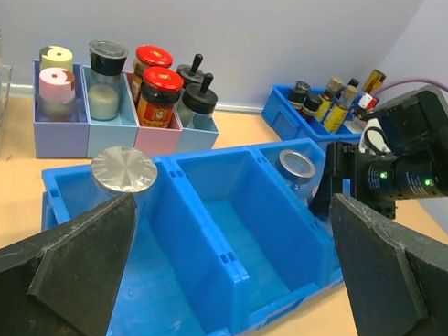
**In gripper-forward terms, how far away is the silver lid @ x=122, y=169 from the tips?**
~0.147 metres

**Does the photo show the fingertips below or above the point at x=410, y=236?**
above

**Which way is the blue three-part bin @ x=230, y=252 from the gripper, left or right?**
left

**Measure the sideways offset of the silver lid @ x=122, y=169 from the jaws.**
left: 0.123 metres

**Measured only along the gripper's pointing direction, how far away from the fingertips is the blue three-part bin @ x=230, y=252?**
~0.094 metres

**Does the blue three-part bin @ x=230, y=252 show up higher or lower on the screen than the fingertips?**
lower

